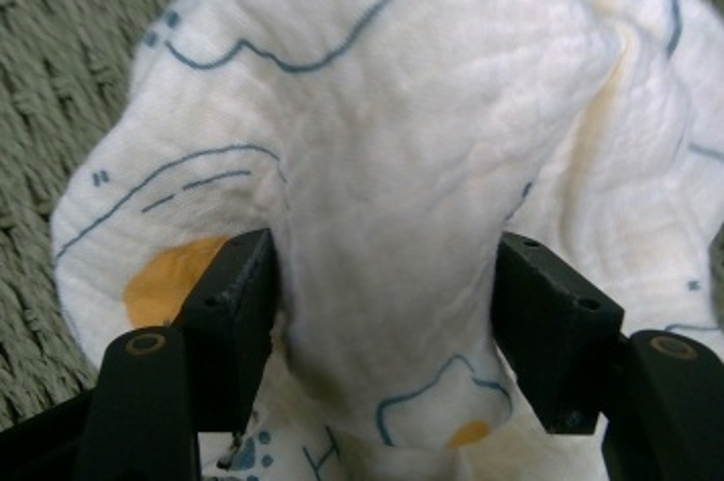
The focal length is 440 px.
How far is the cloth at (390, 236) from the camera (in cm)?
9.3
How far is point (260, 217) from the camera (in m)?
0.096
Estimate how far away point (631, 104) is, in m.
0.084
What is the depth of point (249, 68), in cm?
8.7
